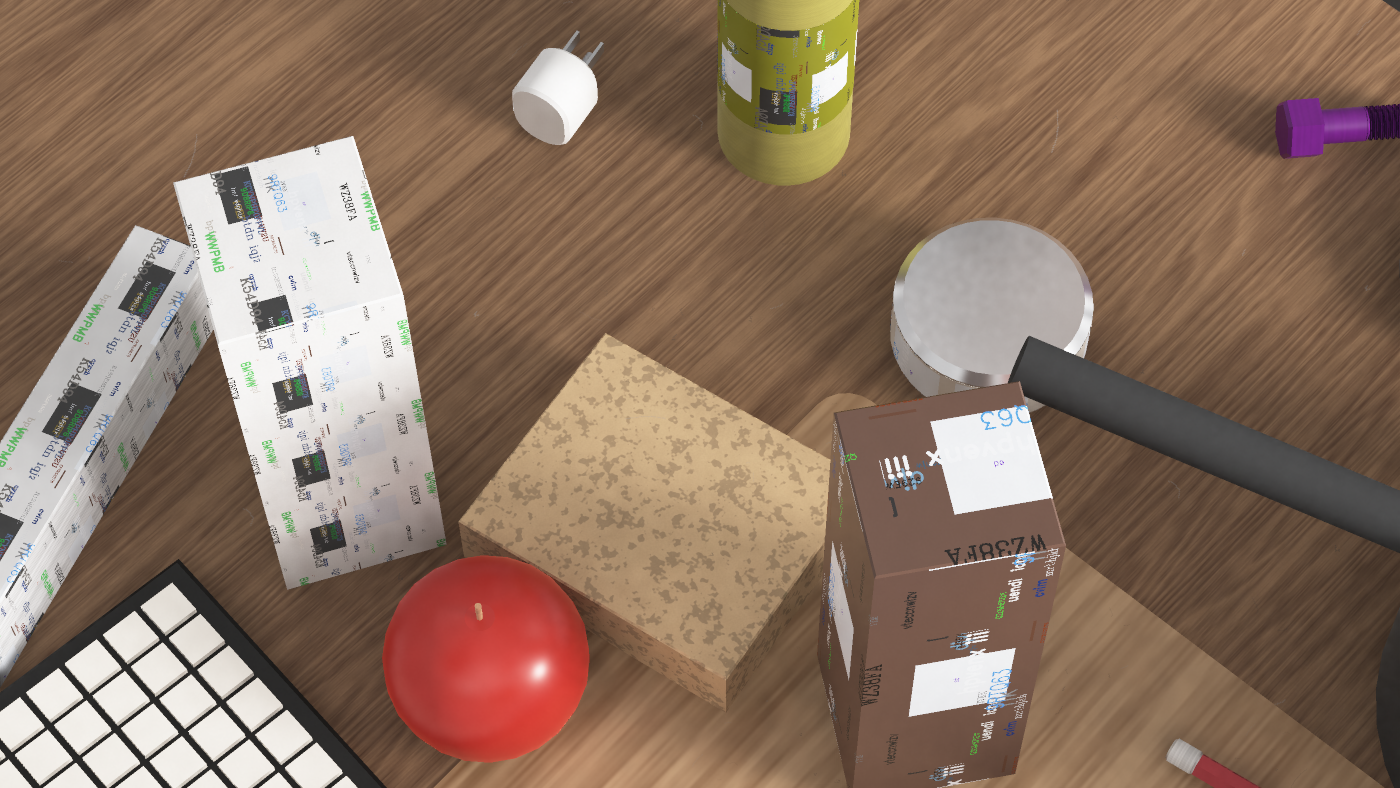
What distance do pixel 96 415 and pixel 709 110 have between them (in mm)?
315

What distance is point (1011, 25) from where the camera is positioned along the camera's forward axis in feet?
4.532

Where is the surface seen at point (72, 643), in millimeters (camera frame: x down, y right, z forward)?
(101, -254, 1211)

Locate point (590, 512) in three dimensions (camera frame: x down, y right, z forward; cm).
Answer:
(4.8, -4.5, 121.8)

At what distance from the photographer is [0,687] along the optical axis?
1.218 m

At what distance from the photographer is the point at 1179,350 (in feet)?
4.247

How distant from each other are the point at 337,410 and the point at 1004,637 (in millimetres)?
265

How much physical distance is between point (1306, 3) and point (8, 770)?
67.7 centimetres

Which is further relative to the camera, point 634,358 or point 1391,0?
point 1391,0

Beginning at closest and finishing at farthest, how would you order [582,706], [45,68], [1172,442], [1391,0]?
[1172,442] < [582,706] < [45,68] < [1391,0]

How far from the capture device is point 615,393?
4.088 ft

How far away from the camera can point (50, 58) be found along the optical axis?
137.5 cm

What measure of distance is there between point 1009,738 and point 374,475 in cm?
26.9

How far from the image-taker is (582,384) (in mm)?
1248

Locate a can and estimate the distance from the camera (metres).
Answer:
(985, 304), 1.265 metres

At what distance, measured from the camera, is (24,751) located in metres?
1.185

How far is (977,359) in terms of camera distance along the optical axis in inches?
49.29

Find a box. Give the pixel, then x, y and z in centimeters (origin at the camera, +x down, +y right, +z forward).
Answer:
(316,358), at (-1.3, -14.0, 109.4)

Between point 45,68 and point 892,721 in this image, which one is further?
point 45,68
